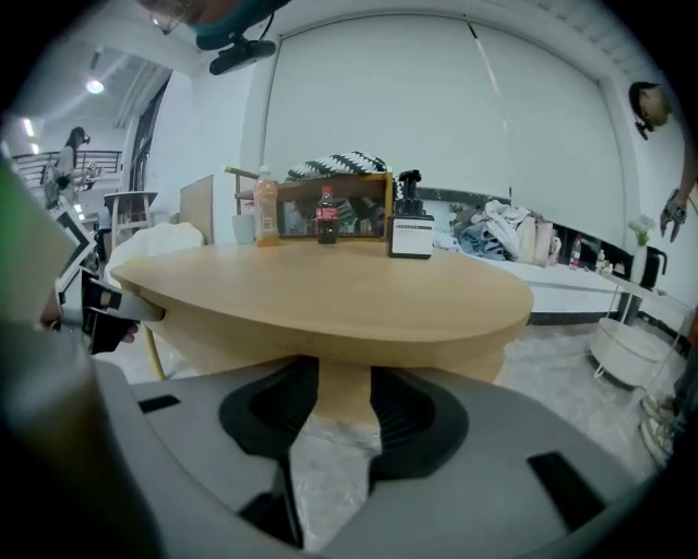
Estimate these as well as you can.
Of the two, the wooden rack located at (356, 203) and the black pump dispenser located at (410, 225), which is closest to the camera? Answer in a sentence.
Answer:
Looking at the wooden rack located at (356, 203) and the black pump dispenser located at (410, 225), the camera sits closer to the black pump dispenser.
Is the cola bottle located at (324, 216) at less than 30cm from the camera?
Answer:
Nope
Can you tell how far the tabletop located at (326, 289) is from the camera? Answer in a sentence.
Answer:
The depth of the tabletop located at (326, 289) is 11.9cm.
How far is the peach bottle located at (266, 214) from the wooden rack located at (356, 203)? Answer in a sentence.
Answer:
The wooden rack located at (356, 203) lies at a distance from the peach bottle located at (266, 214) of about 54.6cm.
